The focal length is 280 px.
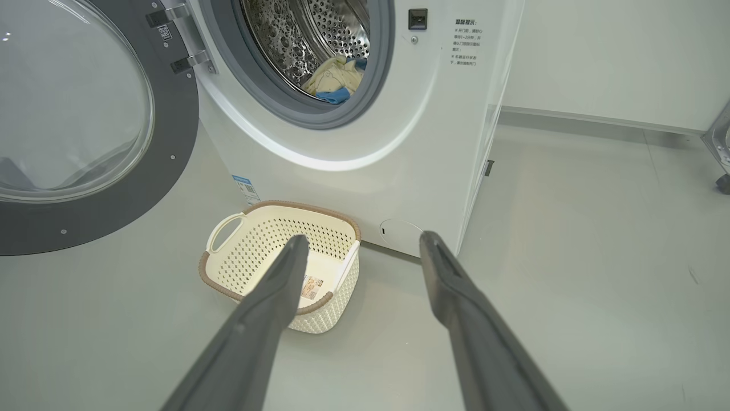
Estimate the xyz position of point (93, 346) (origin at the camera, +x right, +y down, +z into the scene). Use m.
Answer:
(-0.567, 0.296, 0.571)

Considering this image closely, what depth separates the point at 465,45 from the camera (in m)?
0.29

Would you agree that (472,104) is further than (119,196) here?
No

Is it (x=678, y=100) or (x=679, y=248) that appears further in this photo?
(x=678, y=100)

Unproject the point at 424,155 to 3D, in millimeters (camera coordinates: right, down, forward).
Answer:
(88, -73, 408)

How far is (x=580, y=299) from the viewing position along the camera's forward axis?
52.1 cm

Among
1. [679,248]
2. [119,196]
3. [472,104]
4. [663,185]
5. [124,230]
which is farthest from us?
[124,230]

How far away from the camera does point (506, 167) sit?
0.81m

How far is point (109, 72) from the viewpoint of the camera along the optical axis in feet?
1.25

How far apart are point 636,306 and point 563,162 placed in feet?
1.43

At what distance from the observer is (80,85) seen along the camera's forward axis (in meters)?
0.36

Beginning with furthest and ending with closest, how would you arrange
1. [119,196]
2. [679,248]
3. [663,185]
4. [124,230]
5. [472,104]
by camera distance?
[124,230], [663,185], [679,248], [119,196], [472,104]

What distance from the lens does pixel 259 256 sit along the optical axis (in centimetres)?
64.7

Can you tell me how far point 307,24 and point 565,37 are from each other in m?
0.66

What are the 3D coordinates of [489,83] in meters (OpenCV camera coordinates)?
(0.137, -0.133, 0.304)

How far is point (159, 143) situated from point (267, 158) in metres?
0.19

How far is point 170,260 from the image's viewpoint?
2.361 ft

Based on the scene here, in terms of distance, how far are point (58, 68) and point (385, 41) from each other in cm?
41.1

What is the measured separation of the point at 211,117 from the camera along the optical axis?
1.884 feet

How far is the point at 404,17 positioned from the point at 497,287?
1.634 ft

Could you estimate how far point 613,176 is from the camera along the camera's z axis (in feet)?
2.42

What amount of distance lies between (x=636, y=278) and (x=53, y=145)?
3.218 ft

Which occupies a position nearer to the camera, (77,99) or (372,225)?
(77,99)
